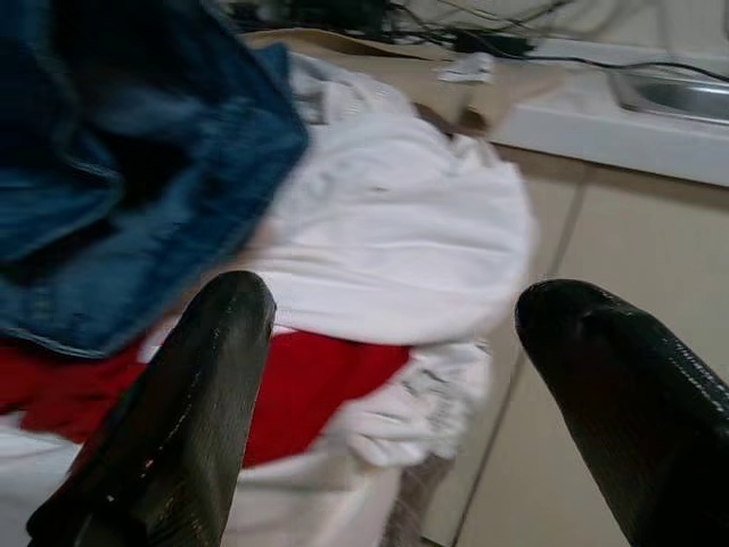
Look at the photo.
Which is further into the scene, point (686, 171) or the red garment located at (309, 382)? Point (686, 171) is farther.
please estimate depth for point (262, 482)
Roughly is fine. 0.22 m, roughly.
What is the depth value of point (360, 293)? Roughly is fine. I'd say 0.24 m.
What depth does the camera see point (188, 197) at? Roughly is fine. 0.20 m from the camera.
